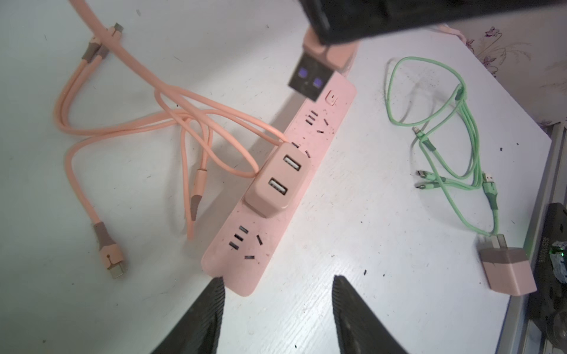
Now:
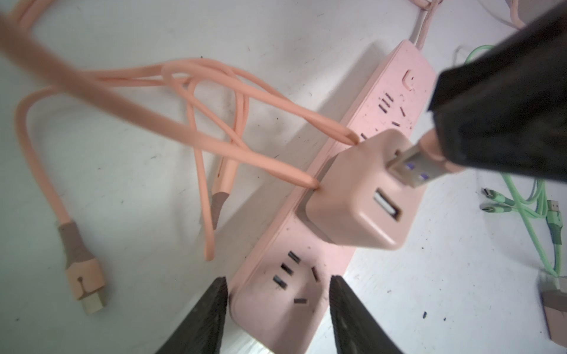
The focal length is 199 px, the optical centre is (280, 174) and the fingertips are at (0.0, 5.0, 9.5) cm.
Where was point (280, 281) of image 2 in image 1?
[234, 245]
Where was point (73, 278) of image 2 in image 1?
[103, 255]
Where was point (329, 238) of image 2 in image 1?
[263, 214]
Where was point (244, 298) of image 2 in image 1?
[209, 257]
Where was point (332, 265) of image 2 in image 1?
[272, 233]
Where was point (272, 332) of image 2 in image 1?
[229, 277]
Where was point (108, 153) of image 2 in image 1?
[119, 178]
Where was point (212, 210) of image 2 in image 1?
[191, 208]
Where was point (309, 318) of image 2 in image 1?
[256, 268]
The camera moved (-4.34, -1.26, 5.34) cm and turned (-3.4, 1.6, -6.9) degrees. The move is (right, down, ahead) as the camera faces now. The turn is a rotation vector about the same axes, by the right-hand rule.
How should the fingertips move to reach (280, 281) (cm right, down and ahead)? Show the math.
Same point in image 1: (234, 245)
Lens distortion: small
Corrected for the turn = (234, 245) rotated by (3.4, -1.6, 6.9) degrees = (222, 226)
Parallax in x = 222 - 280 = -58 px
Pixels from centre = 222 - 280 = -58 px
Depth = (focal length * move right - pixels from centre * move ahead) / parallax = (199 * (-4.34) - (-58) * 5.34) / (-58) = (-863.66 - (-309.72)) / (-58) = -553.94 / (-58) = 9.6 cm
Right of the camera ~ 0.0 cm
Down from the camera ~ 4.8 cm
Offset = (right, down, depth) - fingertips = (0.0, 4.8, 9.6) - (0.0, 5.0, 9.5) = (0.0, -0.2, 0.1) cm
Between the fingers? yes
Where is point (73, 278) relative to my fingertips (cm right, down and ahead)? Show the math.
Same point in image 1: (103, 255)
Lens distortion: small
Corrected for the turn = (103, 255) rotated by (3.4, -1.6, 6.9) degrees = (88, 221)
Parallax in y = 221 - 278 = -57 px
Pixels from centre = 221 - 174 = 47 px
Depth = (focal length * move down - pixels from centre * move ahead) / parallax = (199 * (-1.26) - 47 * 5.34) / (-57) = (-250.74 - 250.98) / (-57) = -501.72 / (-57) = 8.8 cm
Right of the camera ~ -9.2 cm
Down from the camera ~ 4.3 cm
Offset = (right, down, depth) - fingertips = (-9.2, 4.3, 8.8) - (0.0, 5.0, 9.5) = (-9.2, -0.7, -0.7) cm
Between the fingers? no
